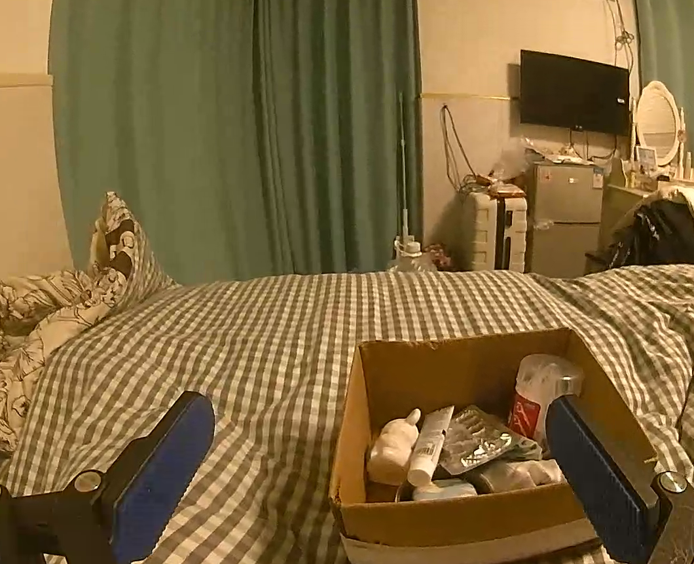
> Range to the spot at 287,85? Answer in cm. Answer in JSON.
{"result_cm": 216.3}
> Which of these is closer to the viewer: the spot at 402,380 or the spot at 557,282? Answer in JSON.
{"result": "spot at 402,380"}
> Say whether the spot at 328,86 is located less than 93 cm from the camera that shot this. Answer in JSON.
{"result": false}
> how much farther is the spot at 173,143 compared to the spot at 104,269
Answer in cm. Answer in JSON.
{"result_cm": 74.1}
